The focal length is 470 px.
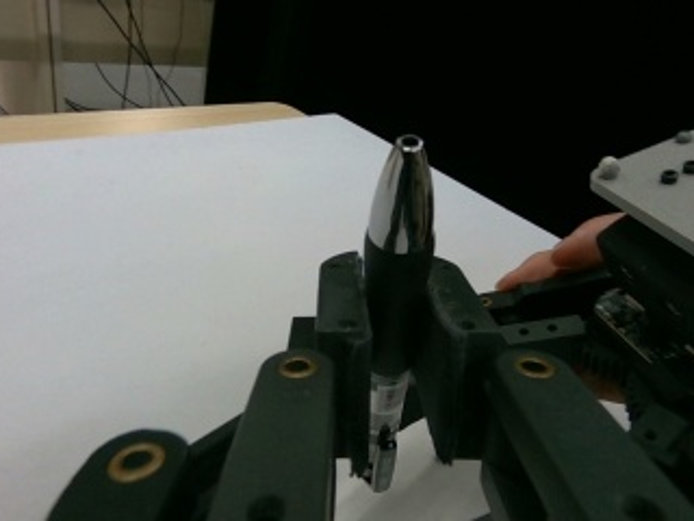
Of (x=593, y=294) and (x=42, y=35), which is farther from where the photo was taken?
(x=42, y=35)

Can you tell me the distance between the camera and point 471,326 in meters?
0.078

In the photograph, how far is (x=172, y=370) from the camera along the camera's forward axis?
223mm

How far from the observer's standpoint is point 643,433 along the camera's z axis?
0.445 feet

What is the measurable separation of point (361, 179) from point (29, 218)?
0.272 meters

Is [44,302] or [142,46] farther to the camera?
[142,46]

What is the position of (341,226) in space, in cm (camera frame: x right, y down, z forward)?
(-0.4, -2.6, 37.2)

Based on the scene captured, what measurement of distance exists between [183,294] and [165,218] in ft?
0.258

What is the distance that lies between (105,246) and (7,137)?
0.196 m

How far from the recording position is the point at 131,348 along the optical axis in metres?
0.226

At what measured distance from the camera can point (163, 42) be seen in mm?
1547

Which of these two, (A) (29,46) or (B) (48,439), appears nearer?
(B) (48,439)

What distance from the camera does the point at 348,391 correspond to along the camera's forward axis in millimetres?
77

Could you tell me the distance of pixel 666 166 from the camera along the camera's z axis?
141 mm

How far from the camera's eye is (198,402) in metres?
0.213

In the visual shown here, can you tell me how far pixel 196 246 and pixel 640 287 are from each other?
0.247m

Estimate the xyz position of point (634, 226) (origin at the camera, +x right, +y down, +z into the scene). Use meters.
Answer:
(0.090, -0.011, 0.146)

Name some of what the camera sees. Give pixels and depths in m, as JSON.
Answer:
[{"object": "black pen", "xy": [397, 270], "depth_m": 0.086}]
